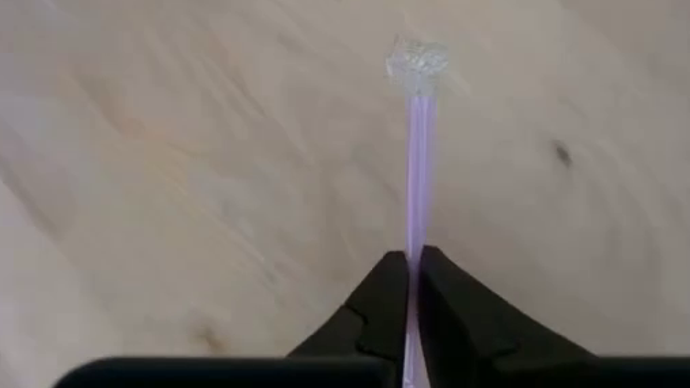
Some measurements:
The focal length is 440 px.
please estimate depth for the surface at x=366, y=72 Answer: The camera is 5.7 in from the surface at x=366, y=72.
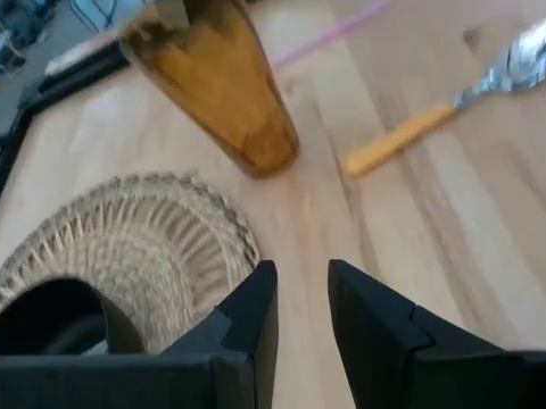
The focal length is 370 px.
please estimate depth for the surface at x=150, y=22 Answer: The camera is 10.0 in from the surface at x=150, y=22.
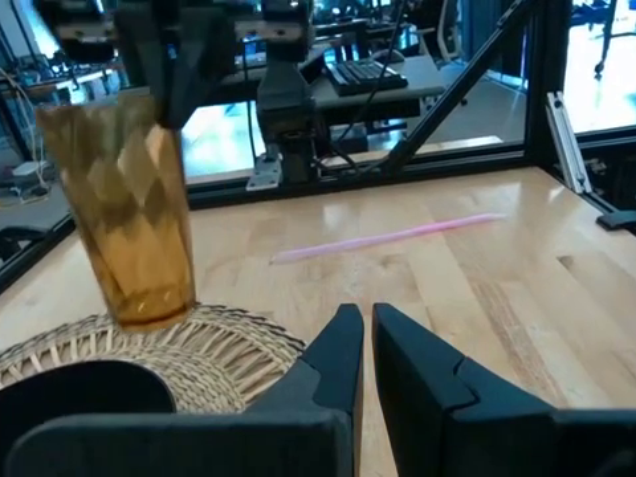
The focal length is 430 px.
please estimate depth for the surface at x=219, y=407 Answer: The camera is 12.1 in from the surface at x=219, y=407.
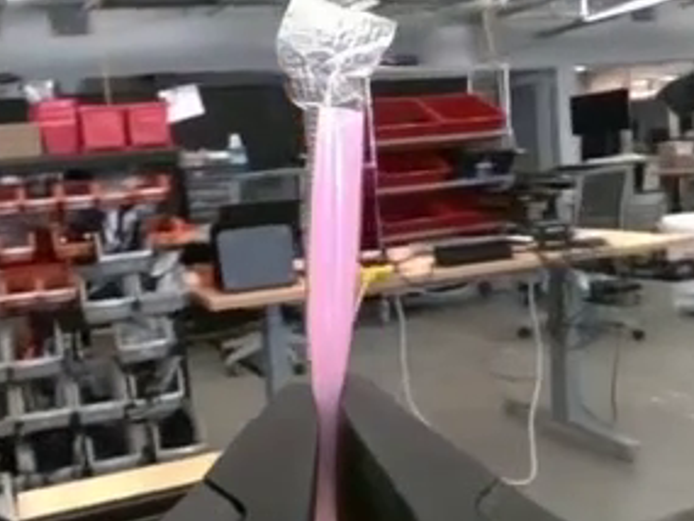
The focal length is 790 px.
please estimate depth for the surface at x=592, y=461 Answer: The camera is 113.4 in from the surface at x=592, y=461.
